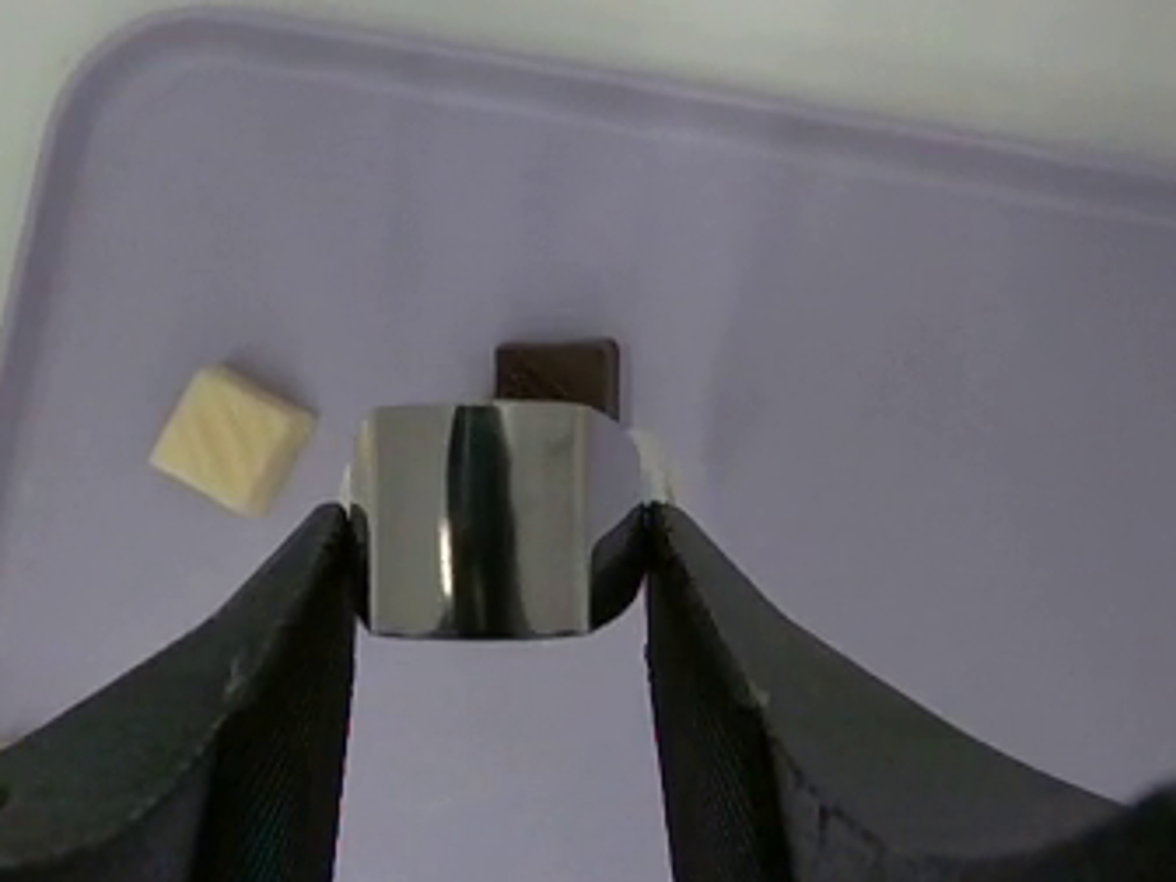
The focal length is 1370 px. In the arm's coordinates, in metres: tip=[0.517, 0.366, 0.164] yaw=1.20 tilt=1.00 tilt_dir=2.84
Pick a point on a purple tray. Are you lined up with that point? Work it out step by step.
Purple tray: at (1118, 453)
Going straight down, the gripper lands at: (497, 543)
Error right in the picture ≈ 0.113 m
Error up in the picture ≈ 0.017 m
Picture right, in the arm's axes = (cos(yaw), sin(yaw)) = (cos(1.20), sin(1.20)) = (0.362, 0.932)
Picture up, in the arm's axes = (-sin(yaw), cos(yaw)) = (-0.932, 0.362)
Move = error right × picture right + error up × picture up = 0.113 × (0.362, 0.932) + 0.017 × (-0.932, 0.362) = (0.025, 0.111) m
New position = tip + move = (0.517, 0.366) + (0.025, 0.111) = (0.542, 0.477) m
Distance to move = √(0.025² + 0.111²) = 0.114 m
Lined up (within 0.02 m)? 0.114 ≥ 0.02, so no
